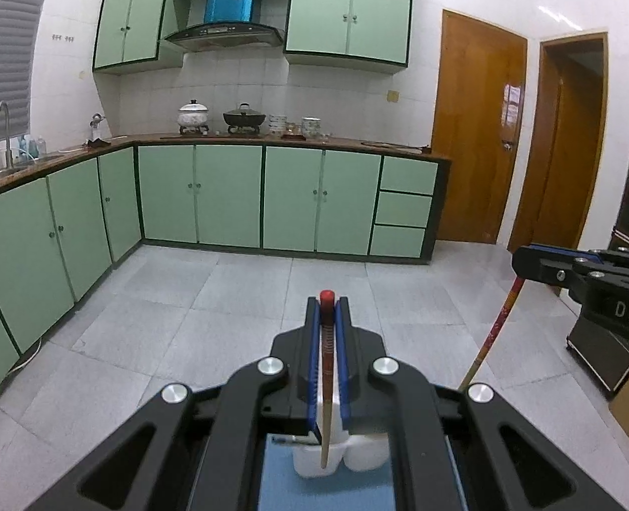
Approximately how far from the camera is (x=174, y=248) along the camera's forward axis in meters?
2.092

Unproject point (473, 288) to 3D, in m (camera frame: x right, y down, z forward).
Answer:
(1.073, 0.243, 1.879)

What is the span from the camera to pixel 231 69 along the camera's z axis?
6.656 ft

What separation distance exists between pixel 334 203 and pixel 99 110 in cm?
207.3

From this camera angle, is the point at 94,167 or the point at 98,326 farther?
the point at 94,167

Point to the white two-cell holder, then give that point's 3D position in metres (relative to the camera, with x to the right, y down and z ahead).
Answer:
(367, 452), at (0.067, 0.267, 0.347)

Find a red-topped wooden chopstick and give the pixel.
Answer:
(325, 405)

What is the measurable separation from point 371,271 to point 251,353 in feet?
3.431

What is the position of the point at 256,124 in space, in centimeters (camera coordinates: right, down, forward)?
(-41.2, -90.4, 196.7)

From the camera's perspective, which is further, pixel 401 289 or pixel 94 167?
pixel 401 289

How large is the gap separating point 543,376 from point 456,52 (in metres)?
2.408

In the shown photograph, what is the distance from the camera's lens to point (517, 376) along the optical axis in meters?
1.145

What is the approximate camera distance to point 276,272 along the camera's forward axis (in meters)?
1.944

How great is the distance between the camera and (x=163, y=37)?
157.4 cm

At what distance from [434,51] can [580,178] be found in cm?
196.1

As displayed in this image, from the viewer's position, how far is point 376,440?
0.325 metres

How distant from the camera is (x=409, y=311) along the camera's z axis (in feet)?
5.374

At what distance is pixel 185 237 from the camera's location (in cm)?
208.4
